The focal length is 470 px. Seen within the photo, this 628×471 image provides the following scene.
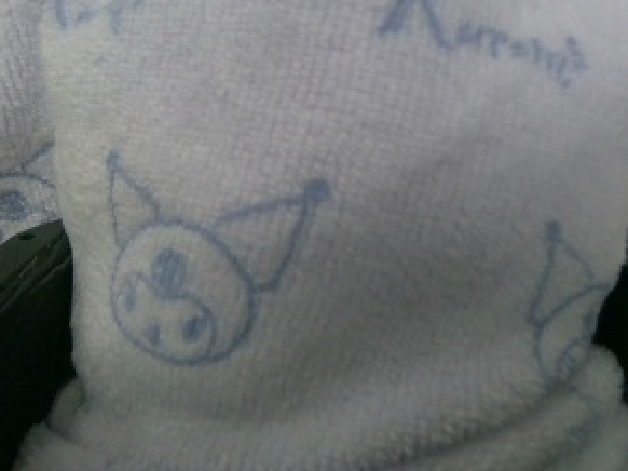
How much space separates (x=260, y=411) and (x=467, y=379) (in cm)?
3.1

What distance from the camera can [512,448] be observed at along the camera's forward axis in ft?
0.230

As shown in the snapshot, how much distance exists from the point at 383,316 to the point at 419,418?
1.5 centimetres

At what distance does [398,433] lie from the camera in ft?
0.222

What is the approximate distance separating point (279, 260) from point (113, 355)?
31 mm

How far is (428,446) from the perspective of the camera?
6.8 cm

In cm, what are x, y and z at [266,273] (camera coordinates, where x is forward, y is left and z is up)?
(6.4, 0.7, -0.5)

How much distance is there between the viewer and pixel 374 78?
0.062 metres

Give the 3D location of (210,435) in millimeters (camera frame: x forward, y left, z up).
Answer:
(69, 16, -30)

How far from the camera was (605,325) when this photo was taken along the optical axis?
8.4cm

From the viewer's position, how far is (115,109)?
0.066 m

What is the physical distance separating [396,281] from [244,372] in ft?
0.083

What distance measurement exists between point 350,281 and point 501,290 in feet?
0.074

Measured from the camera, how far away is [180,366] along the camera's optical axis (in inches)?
2.67

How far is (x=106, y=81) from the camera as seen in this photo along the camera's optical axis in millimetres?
67

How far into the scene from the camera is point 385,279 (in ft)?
0.219

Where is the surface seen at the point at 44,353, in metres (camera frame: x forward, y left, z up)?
(0.070, 0.043, -0.019)

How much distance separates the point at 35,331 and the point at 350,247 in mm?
49
